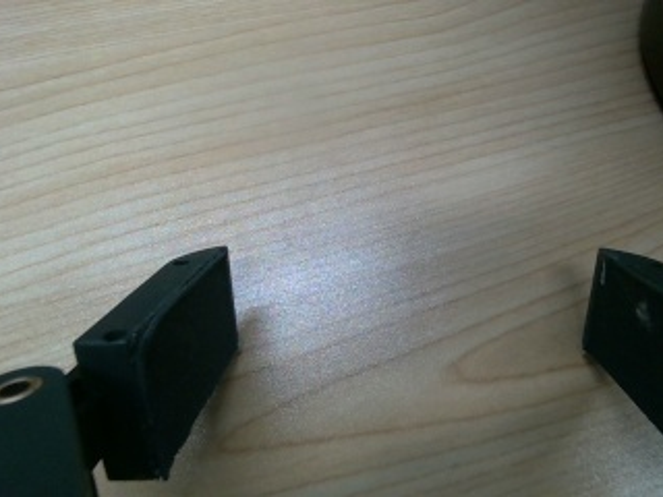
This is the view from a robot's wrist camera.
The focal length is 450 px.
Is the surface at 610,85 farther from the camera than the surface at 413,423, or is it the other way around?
the surface at 610,85

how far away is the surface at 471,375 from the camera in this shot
3.8 inches

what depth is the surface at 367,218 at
4.6 inches

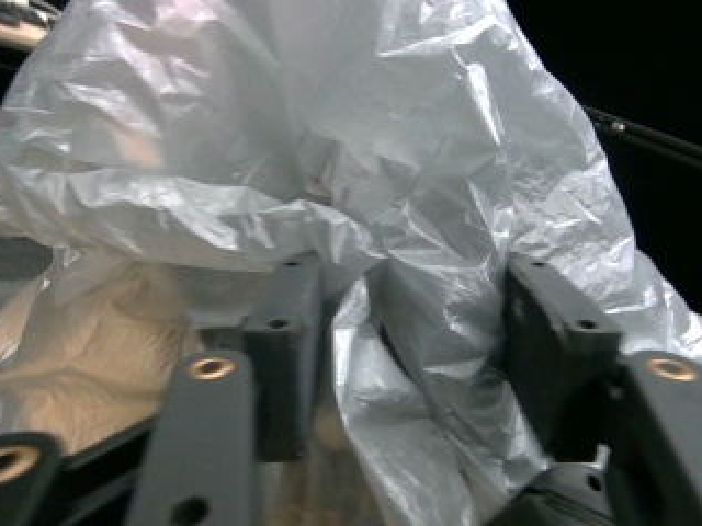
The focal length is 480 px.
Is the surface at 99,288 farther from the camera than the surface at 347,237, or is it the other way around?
the surface at 99,288

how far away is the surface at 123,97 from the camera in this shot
5.5 inches

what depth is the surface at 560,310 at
3.2 inches

